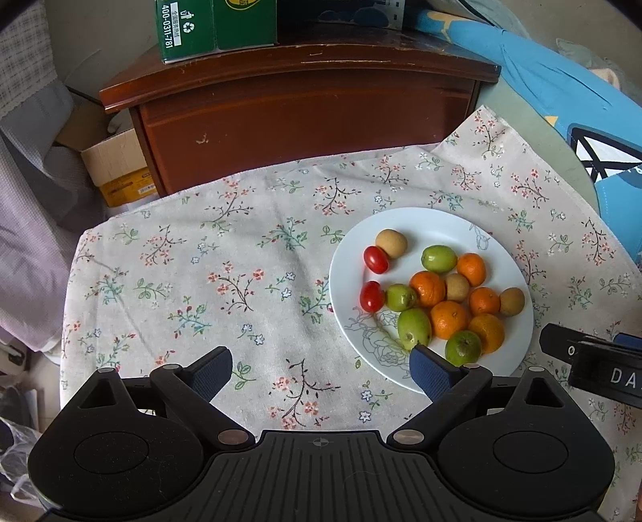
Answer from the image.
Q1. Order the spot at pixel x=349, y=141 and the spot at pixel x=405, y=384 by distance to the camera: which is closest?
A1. spot at pixel x=405, y=384

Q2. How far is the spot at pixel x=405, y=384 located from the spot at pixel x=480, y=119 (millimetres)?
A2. 350

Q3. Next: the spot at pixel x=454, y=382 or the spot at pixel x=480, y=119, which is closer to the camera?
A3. spot at pixel x=454, y=382

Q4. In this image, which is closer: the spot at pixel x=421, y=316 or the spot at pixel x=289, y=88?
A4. spot at pixel x=421, y=316

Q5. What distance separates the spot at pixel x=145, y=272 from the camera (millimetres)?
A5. 277

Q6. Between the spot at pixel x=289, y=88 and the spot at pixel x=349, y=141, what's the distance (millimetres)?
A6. 116

